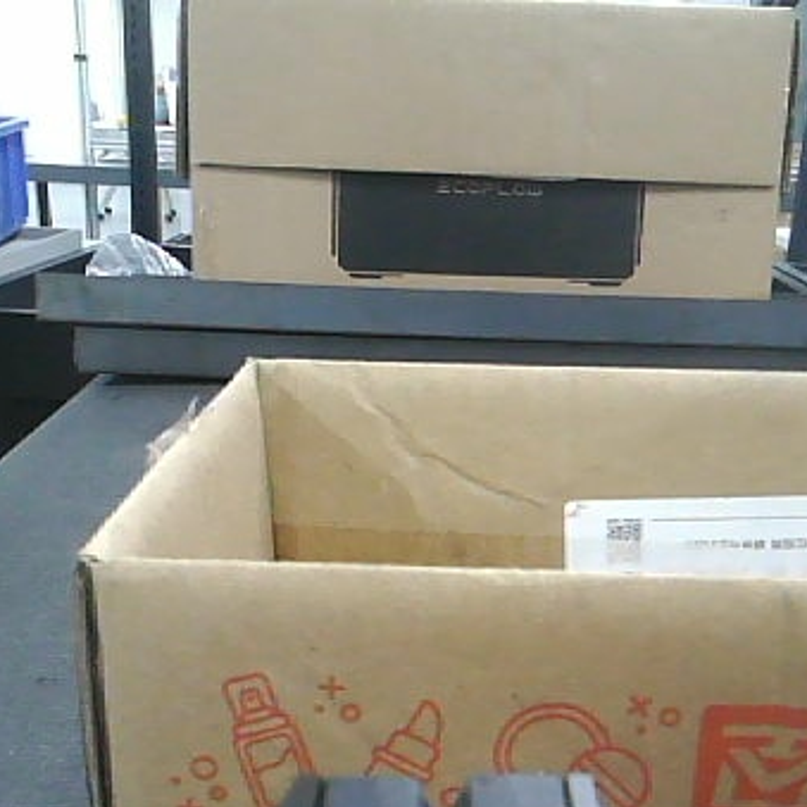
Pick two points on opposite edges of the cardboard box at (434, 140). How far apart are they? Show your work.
Physical size ≈ 48.4 cm
Opposite edges: (190, 131), (782, 153)
Size in the image = √((782 - 190)² + (153 - 131)²) = 592 px
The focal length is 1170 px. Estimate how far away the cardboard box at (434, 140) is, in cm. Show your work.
Distance = focal length × physical size / size in the image = 1170 × 48.4 / 592 = 95.7 cm
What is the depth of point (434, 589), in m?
0.21
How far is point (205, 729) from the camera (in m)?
0.22
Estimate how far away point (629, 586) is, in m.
0.21
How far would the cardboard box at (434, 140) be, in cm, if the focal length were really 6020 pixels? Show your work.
Distance = focal length × physical size / size in the image = 6020 × 48.4 / 592 = 492.2 cm
